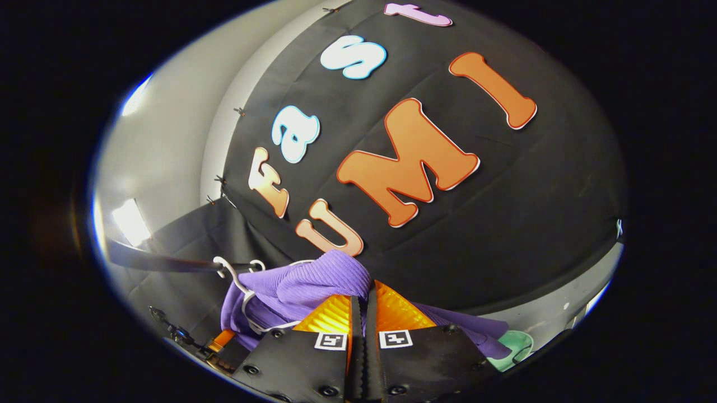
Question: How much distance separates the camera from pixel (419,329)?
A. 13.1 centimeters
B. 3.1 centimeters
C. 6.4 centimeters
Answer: C. 6.4 centimeters

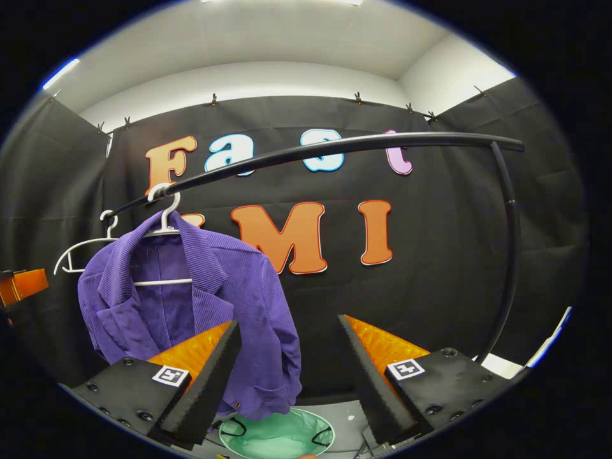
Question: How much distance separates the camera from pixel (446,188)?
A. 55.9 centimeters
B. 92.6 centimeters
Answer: B. 92.6 centimeters

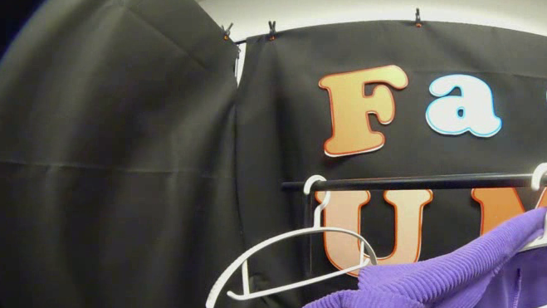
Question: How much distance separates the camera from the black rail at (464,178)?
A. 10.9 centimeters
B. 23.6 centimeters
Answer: B. 23.6 centimeters

